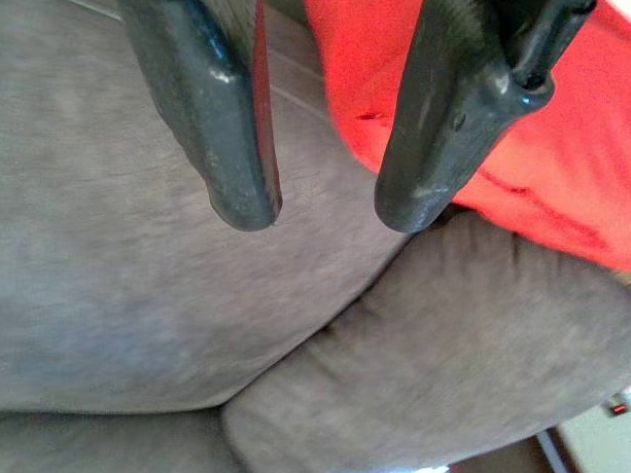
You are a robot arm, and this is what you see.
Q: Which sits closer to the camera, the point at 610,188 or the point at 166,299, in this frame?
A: point at 610,188
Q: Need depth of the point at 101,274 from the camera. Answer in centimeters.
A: 31.0
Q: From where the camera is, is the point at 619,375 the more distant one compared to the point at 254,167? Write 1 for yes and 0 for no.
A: 1
